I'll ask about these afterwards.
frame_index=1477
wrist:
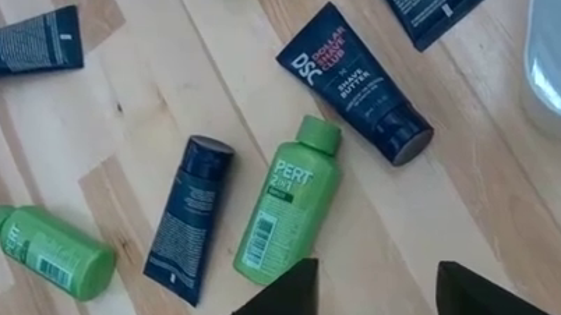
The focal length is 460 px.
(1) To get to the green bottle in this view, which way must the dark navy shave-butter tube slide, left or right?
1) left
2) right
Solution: 2)
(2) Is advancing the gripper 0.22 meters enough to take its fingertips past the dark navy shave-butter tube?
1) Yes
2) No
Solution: 1)
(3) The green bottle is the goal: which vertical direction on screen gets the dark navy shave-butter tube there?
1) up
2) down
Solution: 1)
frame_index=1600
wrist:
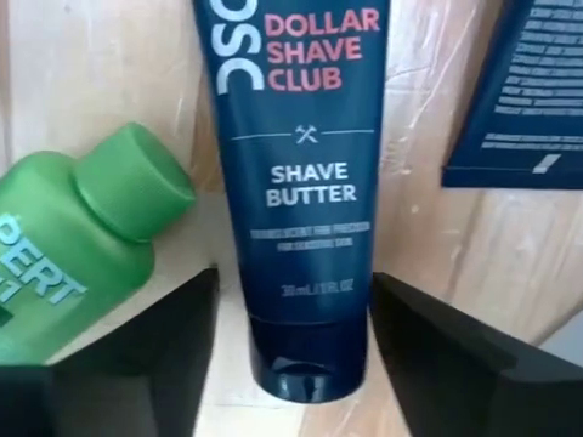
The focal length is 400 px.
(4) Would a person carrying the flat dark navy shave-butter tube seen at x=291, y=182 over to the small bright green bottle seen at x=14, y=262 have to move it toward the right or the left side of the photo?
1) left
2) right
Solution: 1)
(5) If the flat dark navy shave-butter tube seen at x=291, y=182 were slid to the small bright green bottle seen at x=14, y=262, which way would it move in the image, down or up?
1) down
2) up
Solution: 1)
